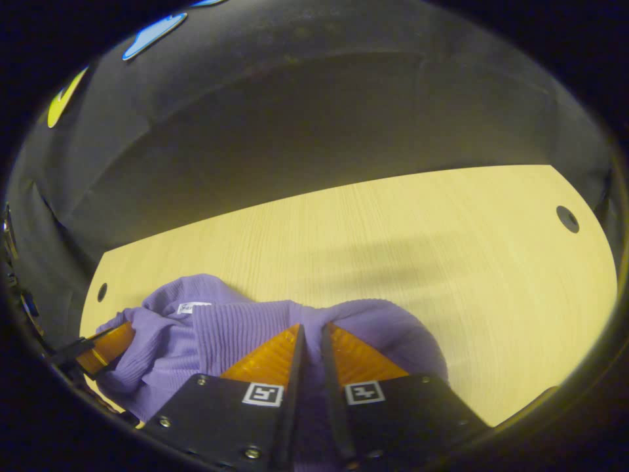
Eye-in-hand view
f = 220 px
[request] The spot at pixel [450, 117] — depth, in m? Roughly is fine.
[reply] 0.17m.
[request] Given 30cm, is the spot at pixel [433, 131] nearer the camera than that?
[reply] Yes.
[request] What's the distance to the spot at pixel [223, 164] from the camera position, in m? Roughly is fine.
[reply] 0.23m.
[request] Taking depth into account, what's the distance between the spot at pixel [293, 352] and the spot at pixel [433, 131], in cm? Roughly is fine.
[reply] 28cm.
